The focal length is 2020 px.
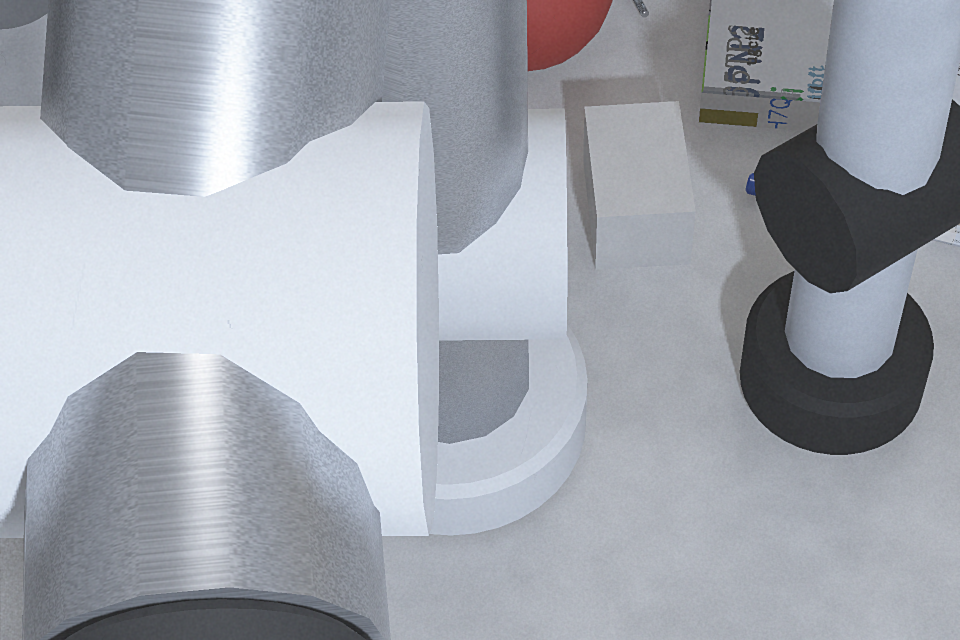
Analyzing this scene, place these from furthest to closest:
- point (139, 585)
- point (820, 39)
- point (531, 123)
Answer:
point (820, 39)
point (531, 123)
point (139, 585)

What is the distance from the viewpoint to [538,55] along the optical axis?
2.900 feet

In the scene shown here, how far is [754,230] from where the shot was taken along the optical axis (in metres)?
0.864

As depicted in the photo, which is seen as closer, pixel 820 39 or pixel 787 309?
pixel 787 309

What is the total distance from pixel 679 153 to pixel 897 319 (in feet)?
0.431

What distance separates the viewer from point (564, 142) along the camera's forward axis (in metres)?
0.675

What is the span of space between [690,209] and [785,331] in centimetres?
7.0

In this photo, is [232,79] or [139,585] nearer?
[139,585]

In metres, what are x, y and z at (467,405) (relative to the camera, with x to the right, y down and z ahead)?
(-0.005, 0.032, 0.746)

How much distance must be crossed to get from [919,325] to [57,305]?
0.511 metres

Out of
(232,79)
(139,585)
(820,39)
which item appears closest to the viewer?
(139,585)

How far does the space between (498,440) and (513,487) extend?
0.019 meters

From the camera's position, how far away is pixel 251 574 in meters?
0.320

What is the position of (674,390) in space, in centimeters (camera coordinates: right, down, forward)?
(7.9, 2.8, 81.7)

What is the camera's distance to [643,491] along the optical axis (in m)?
0.790

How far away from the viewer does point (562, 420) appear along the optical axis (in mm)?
769

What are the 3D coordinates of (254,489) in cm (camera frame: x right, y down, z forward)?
(-3.7, 2.8, 32.9)

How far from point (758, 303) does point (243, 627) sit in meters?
0.510

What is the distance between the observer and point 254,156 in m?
0.347

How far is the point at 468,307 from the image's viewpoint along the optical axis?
0.679 metres

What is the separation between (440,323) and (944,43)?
0.619 feet

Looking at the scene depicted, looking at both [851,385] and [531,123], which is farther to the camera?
[851,385]

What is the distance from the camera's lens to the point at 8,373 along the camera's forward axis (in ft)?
1.121
